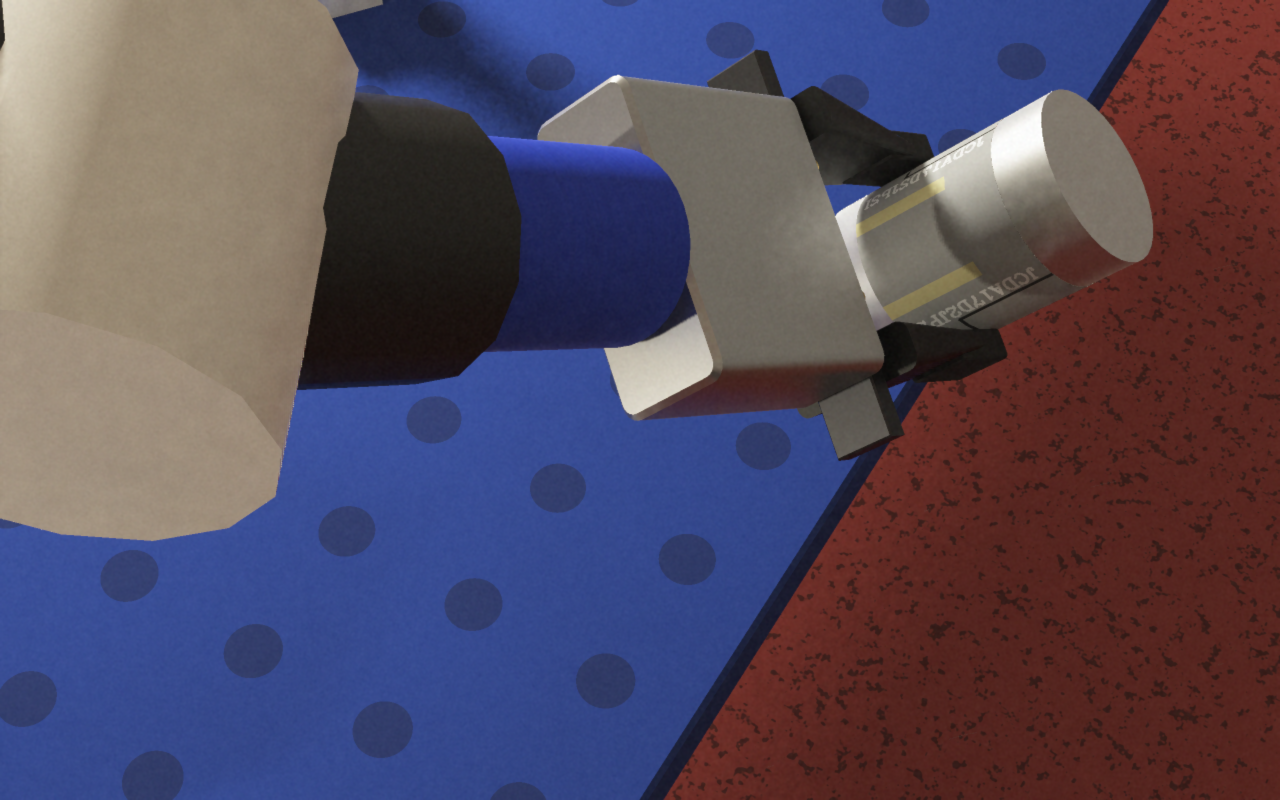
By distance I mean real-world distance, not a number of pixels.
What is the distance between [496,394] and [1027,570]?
0.991 m

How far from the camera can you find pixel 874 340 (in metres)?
0.449

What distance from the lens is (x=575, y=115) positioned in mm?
426

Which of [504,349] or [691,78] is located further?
[691,78]

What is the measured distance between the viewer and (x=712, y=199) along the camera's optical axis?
42.3 cm

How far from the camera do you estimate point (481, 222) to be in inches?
13.71

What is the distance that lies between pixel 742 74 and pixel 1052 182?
0.261 feet

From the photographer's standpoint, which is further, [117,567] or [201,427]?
[117,567]

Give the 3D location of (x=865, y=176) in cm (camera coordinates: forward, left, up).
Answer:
(51.0, -5.9, 5.9)

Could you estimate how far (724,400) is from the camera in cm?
42.7

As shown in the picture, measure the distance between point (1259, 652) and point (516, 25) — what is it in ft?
3.347

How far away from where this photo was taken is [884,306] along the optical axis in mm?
504

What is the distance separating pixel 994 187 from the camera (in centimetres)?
47.9

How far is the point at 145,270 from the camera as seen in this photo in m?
0.281

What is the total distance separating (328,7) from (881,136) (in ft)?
1.201

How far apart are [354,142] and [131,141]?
0.050 metres

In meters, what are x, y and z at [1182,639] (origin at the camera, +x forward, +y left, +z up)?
(1.580, -0.442, -0.195)

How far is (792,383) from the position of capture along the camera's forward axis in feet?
1.418

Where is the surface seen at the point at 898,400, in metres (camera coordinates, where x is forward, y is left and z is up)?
(0.706, -0.094, 0.000)

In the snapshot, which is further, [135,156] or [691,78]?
[691,78]

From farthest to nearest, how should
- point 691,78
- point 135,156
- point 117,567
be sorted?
point 691,78, point 117,567, point 135,156

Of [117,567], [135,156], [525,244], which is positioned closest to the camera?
[135,156]

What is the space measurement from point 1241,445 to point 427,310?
1.444 m
